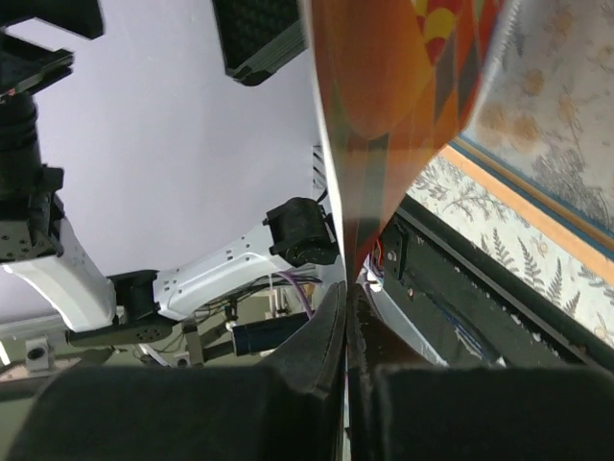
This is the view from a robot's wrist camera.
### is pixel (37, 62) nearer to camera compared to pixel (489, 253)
Yes

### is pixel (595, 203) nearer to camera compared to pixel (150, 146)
Yes

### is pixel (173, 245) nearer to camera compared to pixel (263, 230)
No

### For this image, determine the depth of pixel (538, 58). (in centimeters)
28.9 centimeters

